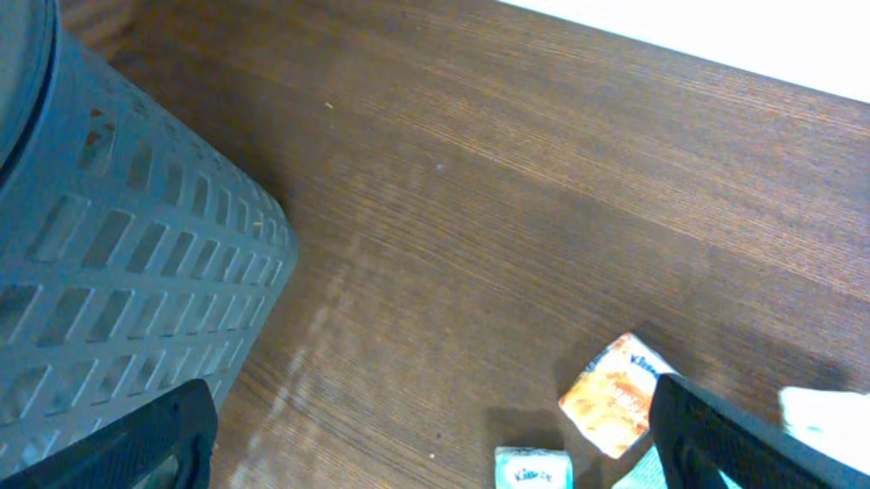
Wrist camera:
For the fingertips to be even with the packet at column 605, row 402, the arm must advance 0.162 m.
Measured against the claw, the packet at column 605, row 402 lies right.
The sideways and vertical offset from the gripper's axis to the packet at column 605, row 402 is 0.121 m right and 0.167 m down.
